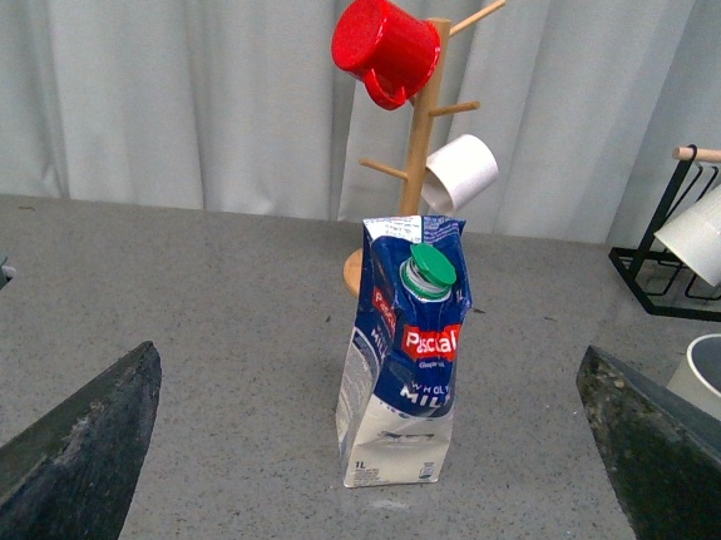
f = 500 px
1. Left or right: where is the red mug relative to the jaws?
Confirmed: right.
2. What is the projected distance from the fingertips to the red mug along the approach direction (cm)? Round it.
36 cm in the pointing direction.
